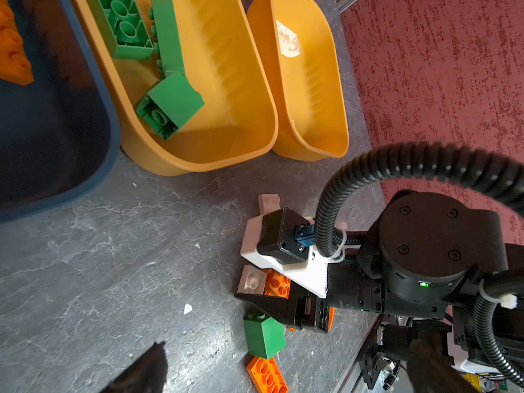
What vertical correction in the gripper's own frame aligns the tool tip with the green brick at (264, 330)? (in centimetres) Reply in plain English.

The gripper should go 14.0cm down.

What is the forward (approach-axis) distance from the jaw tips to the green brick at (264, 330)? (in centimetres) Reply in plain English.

12.6cm along the approach axis.

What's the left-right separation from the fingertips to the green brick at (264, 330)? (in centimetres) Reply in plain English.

I'd say 2.5cm to the left.

